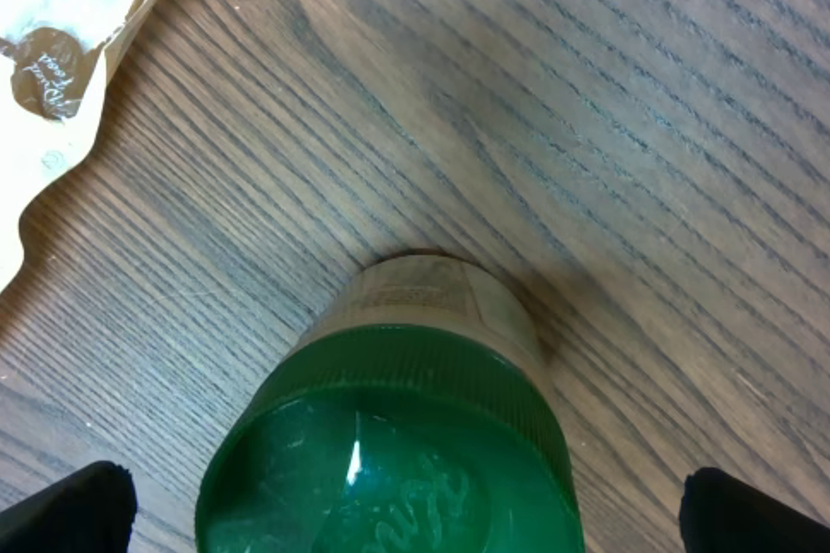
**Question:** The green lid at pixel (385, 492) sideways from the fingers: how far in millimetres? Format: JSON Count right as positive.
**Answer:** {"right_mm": -5}

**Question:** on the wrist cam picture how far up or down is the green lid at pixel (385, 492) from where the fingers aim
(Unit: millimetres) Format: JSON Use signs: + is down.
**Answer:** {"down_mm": -6}

